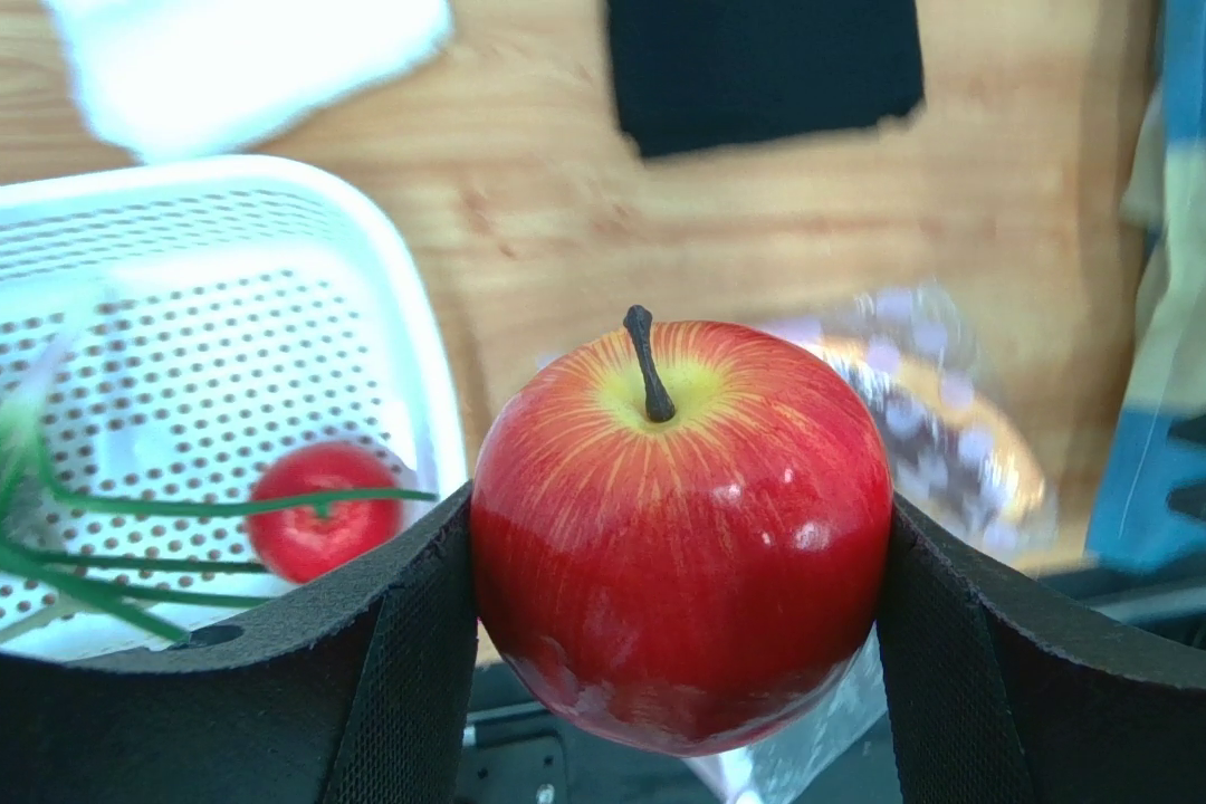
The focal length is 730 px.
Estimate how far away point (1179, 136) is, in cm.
49.0
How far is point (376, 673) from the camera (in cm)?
8.5
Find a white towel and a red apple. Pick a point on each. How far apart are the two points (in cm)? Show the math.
White towel: at (242, 59), depth ≈ 37.5 cm
Red apple: at (682, 536), depth ≈ 10.3 cm
Difference across the image ≈ 30.7 cm
Depth difference = 37.5 - 10.3 = 27.2 cm
Straight-line distance = sqrt(difference across the image^2 + depth difference^2) = sqrt(30.7^2 + 27.2^2) = 41.0 cm
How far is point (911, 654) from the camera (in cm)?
11.4
